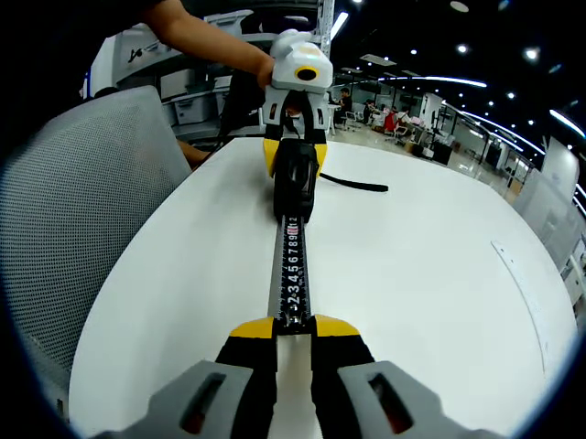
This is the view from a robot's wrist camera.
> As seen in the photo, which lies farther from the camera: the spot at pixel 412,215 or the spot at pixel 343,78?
The spot at pixel 343,78.
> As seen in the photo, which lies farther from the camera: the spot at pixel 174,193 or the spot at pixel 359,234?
The spot at pixel 174,193.
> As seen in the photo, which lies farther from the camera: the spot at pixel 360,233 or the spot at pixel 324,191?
The spot at pixel 324,191.
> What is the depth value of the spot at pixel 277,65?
Around 17 cm.
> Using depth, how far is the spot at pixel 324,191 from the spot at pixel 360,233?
Around 10 cm.
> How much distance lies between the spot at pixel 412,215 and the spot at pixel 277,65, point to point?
Around 28 cm.
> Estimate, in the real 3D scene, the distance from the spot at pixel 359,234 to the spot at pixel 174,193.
Around 28 cm.
